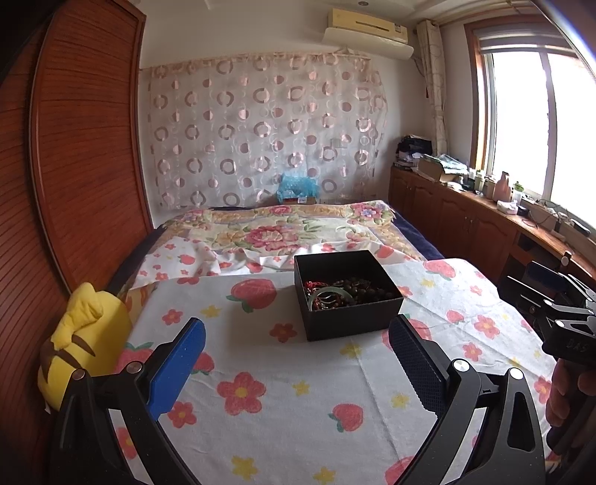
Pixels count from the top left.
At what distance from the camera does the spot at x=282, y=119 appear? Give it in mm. Estimated at 1774 mm.
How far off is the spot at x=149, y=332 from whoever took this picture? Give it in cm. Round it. It's roughly 28 cm from the lens.
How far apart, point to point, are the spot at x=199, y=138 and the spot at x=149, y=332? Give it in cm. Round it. The distance is about 195 cm.
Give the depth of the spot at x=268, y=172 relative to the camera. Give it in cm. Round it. It's roughly 200 cm from the lens.
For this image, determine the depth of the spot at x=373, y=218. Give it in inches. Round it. It's about 53 in away.
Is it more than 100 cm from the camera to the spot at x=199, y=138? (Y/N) Y
